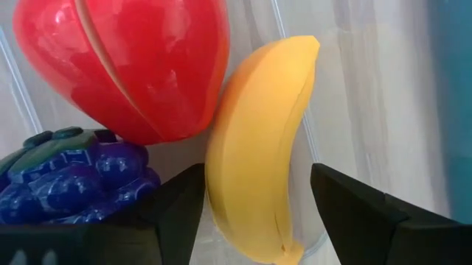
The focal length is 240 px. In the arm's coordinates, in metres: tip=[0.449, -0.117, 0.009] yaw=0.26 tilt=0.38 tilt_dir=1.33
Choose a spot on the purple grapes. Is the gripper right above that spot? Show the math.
Purple grapes: pixel (74, 180)
Where the gripper would land: (259, 176)
Gap right in the picture ≈ -0.062 m
Gap up in the picture ≈ 0.008 m
Picture right, in the arm's axes = (cos(yaw), sin(yaw)) = (cos(0.26), sin(0.26)) = (0.966, 0.257)
Picture up, in the arm's axes = (-sin(yaw), cos(yaw)) = (-0.257, 0.966)
Move = gap right × picture right + gap up × picture up = -0.062 × (0.966, 0.257) + 0.008 × (-0.257, 0.966) = (-0.062, -0.008) m
Target = tip + move = (0.449, -0.117) + (-0.062, -0.008) = (0.387, -0.125) m
Length of the move = √((-0.062)² + (-0.008)²) = 0.063 m
Lined up (within 0.02 m)? 0.063 ≥ 0.02, so no
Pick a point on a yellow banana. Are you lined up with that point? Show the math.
Yellow banana: pixel (258, 162)
Where the gripper would land: (259, 176)
Gap right in the picture ≈ -0.007 m
Gap up in the picture ≈ 0.009 m
Picture right, in the arm's axes = (cos(yaw), sin(yaw)) = (cos(0.26), sin(0.26)) = (0.966, 0.257)
Picture up, in the arm's axes = (-sin(yaw), cos(yaw)) = (-0.257, 0.966)
Move = gap right × picture right + gap up × picture up = -0.007 × (0.966, 0.257) + 0.009 × (-0.257, 0.966) = (-0.009, 0.007) m
Target = tip + move = (0.449, -0.117) + (-0.009, 0.007) = (0.440, -0.110) m
Length of the move = √((-0.009)² + 0.007²) = 0.011 m
Lined up (within 0.02 m)? 0.011 < 0.02, so yes
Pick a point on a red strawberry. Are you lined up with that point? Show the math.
Red strawberry: pixel (126, 67)
Where the gripper would land: (259, 176)
Gap right in the picture ≈ -0.047 m
Gap up in the picture ≈ 0.037 m
Picture right, in the arm's axes = (cos(yaw), sin(yaw)) = (cos(0.26), sin(0.26)) = (0.966, 0.257)
Picture up, in the arm's axes = (-sin(yaw), cos(yaw)) = (-0.257, 0.966)
Move = gap right × picture right + gap up × picture up = -0.047 × (0.966, 0.257) + 0.037 × (-0.257, 0.966) = (-0.055, 0.024) m
Target = tip + move = (0.449, -0.117) + (-0.055, 0.024) = (0.394, -0.093) m
Length of the move = √((-0.055)² + 0.024²) = 0.060 m
Lined up (within 0.02 m)? 0.060 ≥ 0.02, so no
